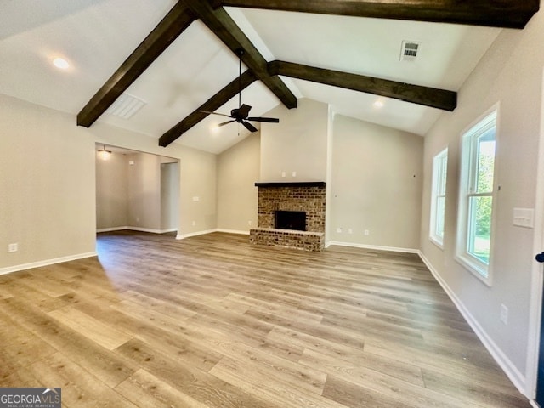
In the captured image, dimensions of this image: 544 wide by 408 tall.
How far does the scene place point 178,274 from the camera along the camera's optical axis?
3.43m

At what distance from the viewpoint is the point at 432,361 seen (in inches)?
66.1

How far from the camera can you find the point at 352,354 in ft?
5.73

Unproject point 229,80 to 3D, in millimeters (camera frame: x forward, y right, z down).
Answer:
(4551, -908, -2617)

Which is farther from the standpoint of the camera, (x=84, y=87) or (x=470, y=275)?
(x=84, y=87)

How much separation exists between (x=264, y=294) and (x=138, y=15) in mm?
4047

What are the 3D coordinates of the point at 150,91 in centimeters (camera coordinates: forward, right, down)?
(418, -235, -219)

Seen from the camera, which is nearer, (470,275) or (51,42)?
(470,275)

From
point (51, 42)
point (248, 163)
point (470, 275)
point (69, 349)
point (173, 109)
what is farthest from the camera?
point (248, 163)

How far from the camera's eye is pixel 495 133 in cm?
188

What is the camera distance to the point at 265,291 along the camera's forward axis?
2863 mm

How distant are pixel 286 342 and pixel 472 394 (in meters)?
1.26

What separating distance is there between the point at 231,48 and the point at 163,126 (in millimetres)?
2783

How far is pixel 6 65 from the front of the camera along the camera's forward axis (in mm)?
2965

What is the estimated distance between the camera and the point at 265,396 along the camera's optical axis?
1354 mm

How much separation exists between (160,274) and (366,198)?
473cm

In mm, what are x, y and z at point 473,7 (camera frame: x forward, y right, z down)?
(1688, 1584, -1544)

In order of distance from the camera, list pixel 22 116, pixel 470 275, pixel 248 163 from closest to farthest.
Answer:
pixel 470 275
pixel 22 116
pixel 248 163

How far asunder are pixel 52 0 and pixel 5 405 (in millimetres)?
3765

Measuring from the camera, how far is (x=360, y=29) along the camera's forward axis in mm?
2477

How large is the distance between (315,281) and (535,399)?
214 centimetres

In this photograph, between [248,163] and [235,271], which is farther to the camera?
[248,163]

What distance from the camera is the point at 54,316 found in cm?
221
